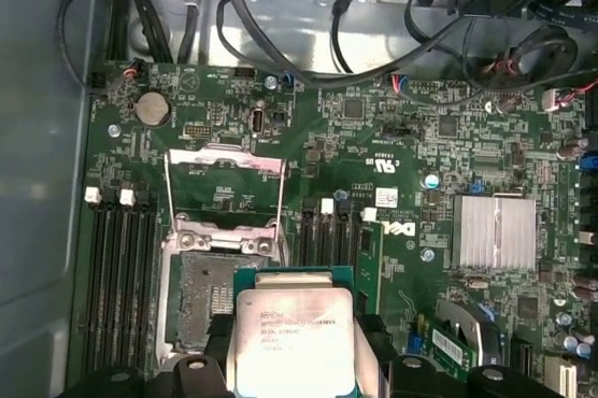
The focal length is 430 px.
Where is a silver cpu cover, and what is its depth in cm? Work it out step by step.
Position in the image: (494, 235)
Endpoints: (454, 231), (536, 235)
Size in pixels = √((536 − 454)² + (235 − 231)²) = 82 px
Physical size ≈ 4.6 cm
Distance from the camera = focal length × physical size ÷ size in pixels = 430 × 4.6 ÷ 82 = 24.1 cm
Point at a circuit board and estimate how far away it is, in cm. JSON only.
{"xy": [372, 152], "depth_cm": 26.0}
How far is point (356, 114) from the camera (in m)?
0.262
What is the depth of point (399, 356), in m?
0.112
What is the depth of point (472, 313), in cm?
19.8
